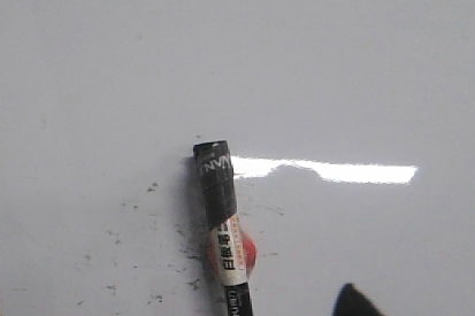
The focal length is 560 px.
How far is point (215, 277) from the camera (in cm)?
34.4
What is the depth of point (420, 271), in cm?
34.4
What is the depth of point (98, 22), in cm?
33.8
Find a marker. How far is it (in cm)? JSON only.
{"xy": [212, 154], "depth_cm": 31.4}
